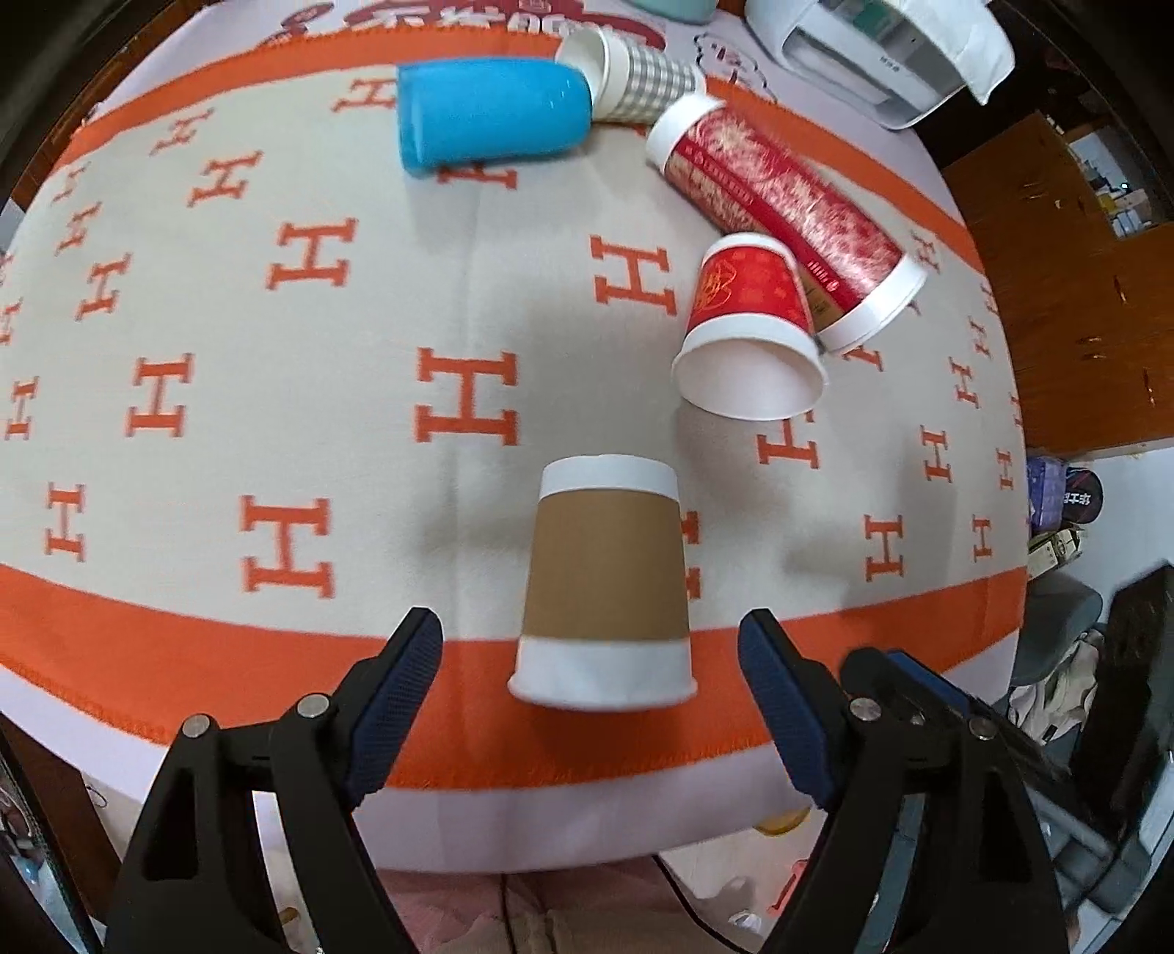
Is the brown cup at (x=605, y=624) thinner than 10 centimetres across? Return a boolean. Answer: True
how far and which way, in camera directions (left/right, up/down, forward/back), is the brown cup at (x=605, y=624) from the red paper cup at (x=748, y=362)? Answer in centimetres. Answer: Left 6.8 centimetres, down 10.2 centimetres and back 5.0 centimetres.
